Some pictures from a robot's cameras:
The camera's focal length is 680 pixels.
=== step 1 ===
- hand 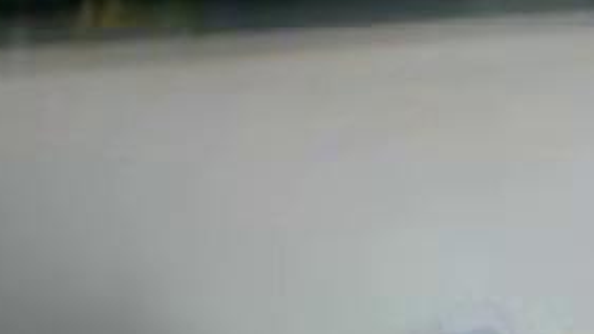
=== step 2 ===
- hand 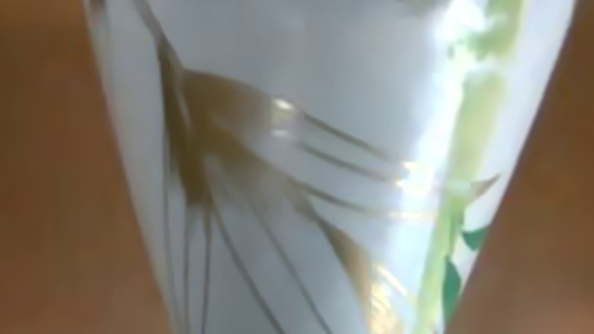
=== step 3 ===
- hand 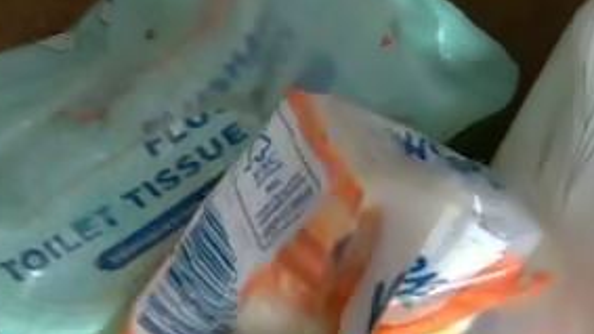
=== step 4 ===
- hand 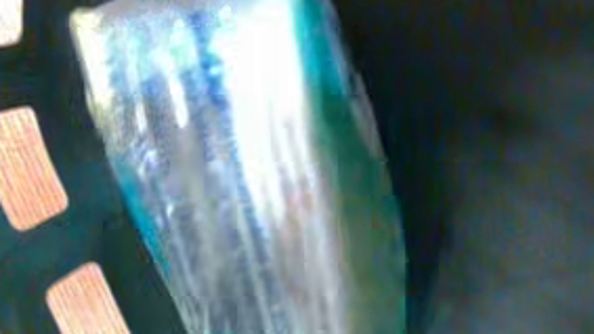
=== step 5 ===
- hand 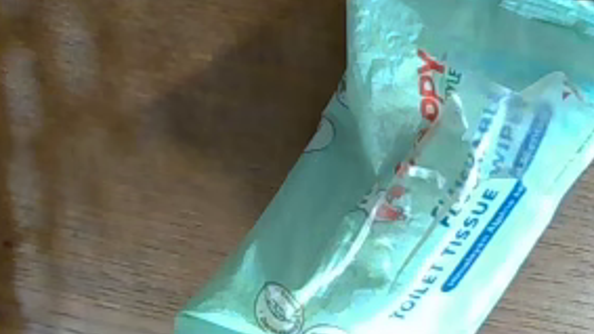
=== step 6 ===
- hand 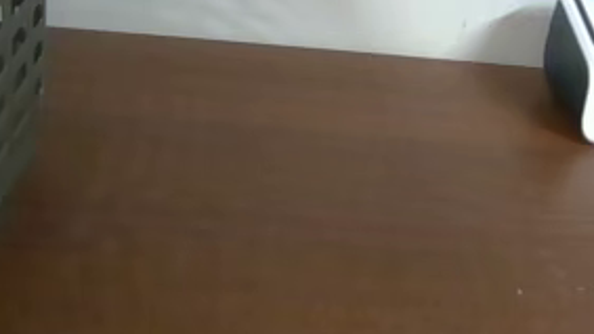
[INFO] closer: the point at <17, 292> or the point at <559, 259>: the point at <17, 292>
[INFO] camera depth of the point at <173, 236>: 0.382m
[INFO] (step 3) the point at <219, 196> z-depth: 0.102m
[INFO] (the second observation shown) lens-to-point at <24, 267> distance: 0.437m
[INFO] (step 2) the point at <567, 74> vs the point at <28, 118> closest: the point at <28, 118>
